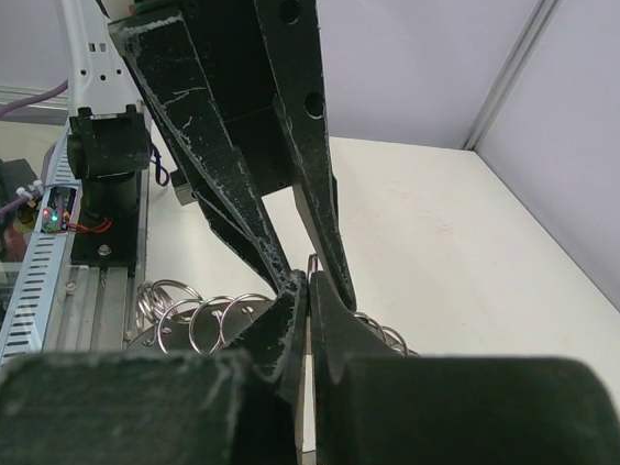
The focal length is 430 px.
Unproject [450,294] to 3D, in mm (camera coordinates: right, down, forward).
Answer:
(197, 86, 599)

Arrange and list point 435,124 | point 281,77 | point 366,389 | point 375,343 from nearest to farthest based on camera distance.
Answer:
point 366,389 < point 375,343 < point 281,77 < point 435,124

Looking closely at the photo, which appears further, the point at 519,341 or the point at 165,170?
the point at 165,170

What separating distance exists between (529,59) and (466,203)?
13.90 inches

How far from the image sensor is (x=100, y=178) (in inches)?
19.53

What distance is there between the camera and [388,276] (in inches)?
23.45

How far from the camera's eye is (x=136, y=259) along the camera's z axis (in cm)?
51.2

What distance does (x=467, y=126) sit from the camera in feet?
3.30

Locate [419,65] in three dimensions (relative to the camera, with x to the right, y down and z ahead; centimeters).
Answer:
(22.3, -34.0, 86.3)

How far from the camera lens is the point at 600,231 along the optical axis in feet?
2.37

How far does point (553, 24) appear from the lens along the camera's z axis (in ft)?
2.68

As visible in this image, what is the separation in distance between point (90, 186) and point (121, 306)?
0.504 ft

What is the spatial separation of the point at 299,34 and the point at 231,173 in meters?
0.05

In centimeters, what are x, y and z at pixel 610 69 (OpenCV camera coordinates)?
(51.0, -27.6, 71.2)

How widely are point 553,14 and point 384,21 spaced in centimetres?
34.1

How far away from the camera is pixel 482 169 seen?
3.018 ft

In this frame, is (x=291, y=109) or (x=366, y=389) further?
(x=291, y=109)

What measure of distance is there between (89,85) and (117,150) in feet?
0.23

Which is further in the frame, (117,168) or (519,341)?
(519,341)

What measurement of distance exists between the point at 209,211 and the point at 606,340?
0.65m

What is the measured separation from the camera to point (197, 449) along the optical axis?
1.18 inches

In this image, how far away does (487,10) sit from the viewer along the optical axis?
0.82 metres

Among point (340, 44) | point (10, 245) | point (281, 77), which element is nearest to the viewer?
point (281, 77)
